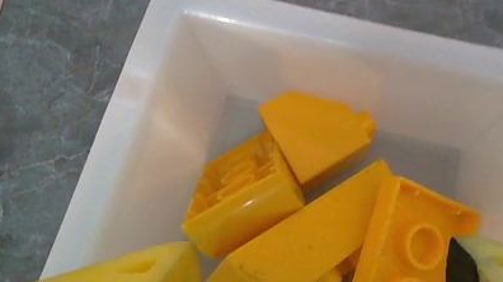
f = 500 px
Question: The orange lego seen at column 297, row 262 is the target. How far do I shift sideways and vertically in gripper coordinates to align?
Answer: left 0.2 inches; down 1.4 inches

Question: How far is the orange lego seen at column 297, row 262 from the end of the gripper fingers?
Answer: 1.9 inches

